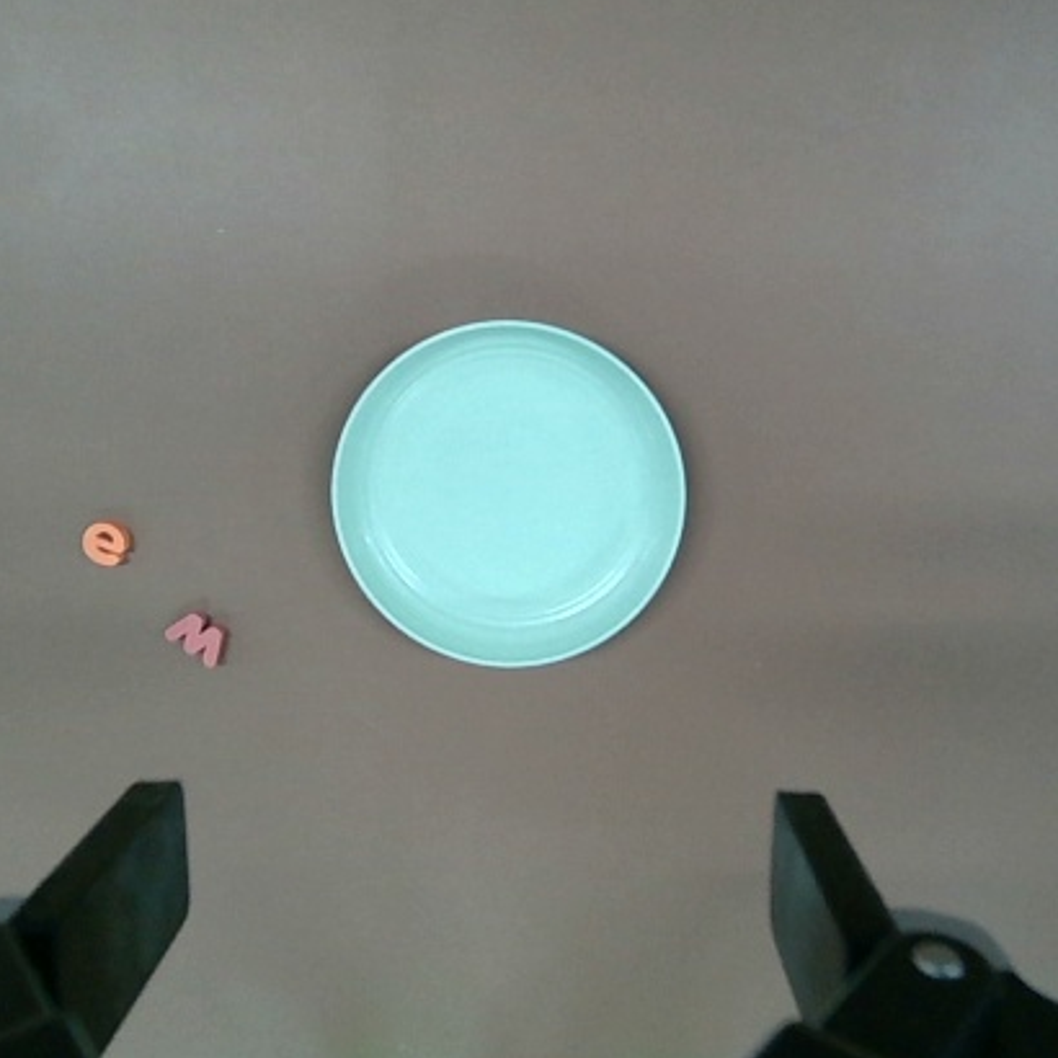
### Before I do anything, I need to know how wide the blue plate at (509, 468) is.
0.199 meters

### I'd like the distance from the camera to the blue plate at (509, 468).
0.578 meters

